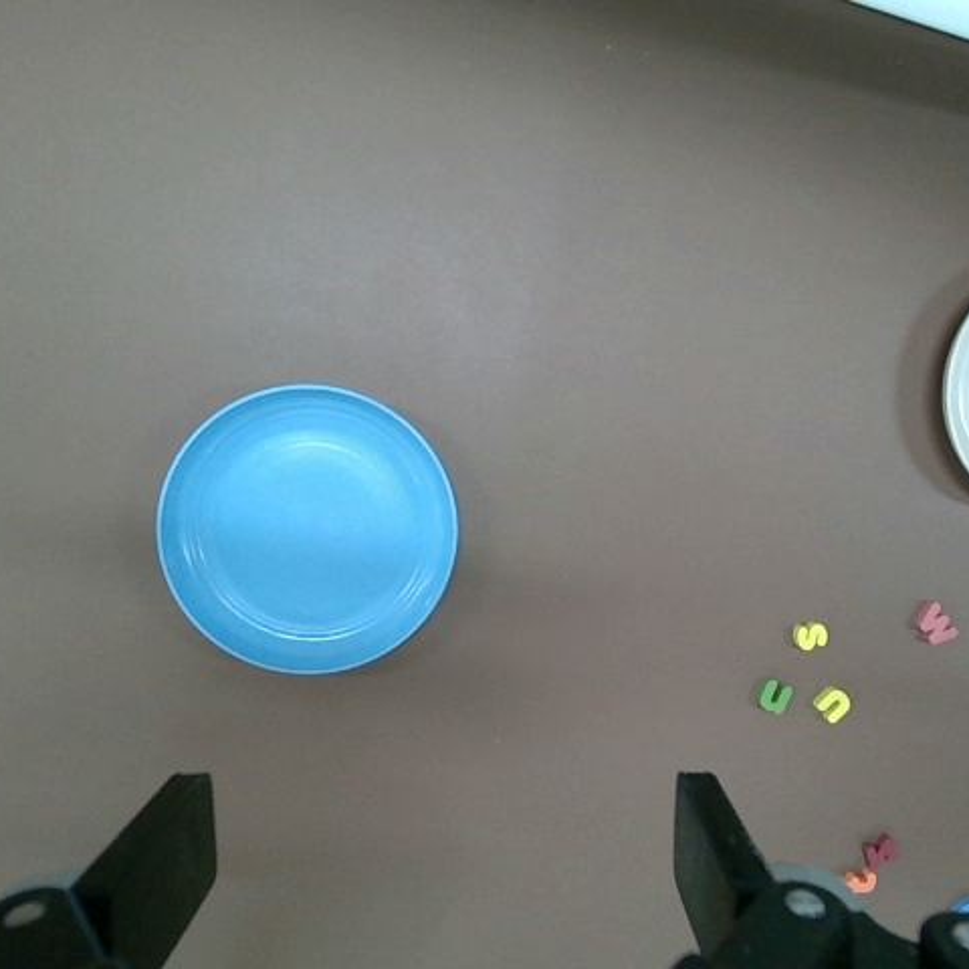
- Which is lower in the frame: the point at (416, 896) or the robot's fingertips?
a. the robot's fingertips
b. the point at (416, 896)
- b
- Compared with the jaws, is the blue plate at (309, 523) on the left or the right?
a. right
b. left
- b
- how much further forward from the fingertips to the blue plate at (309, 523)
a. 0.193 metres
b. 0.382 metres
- b
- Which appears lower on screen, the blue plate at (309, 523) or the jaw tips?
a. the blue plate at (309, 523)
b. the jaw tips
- b
